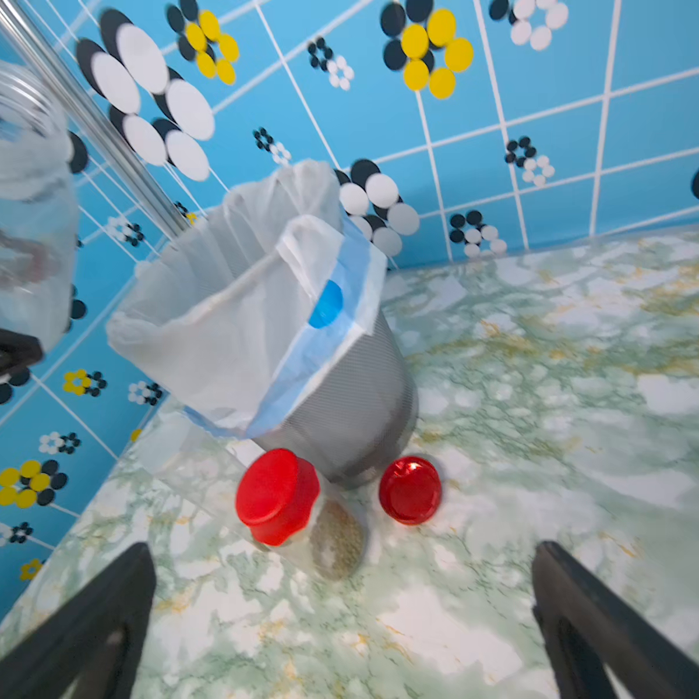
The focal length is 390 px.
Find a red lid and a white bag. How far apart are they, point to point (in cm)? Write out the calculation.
Red lid: pixel (278, 491), depth ≈ 31.3 cm
White bag: pixel (215, 326), depth ≈ 27.2 cm
Difference in the image plane ≈ 12.8 cm
Depth difference = 31.3 - 27.2 = 4.1 cm
Total distance = √(difference in the image plane² + depth difference²) = √(12.8² + 4.1²) = 13.4 cm
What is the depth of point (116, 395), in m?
0.795
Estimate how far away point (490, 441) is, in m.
0.395
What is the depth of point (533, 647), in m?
0.279
